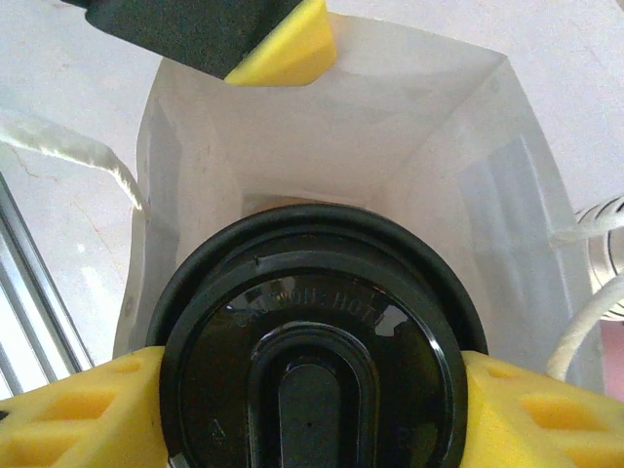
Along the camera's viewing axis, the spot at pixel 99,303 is 34.8 centimeters out.
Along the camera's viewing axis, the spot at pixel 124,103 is 38.2 centimeters out.
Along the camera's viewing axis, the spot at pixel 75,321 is 34.4 centimeters out.
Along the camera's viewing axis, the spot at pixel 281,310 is 7.9 centimeters out.
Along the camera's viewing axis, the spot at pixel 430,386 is 7.8 centimeters out.
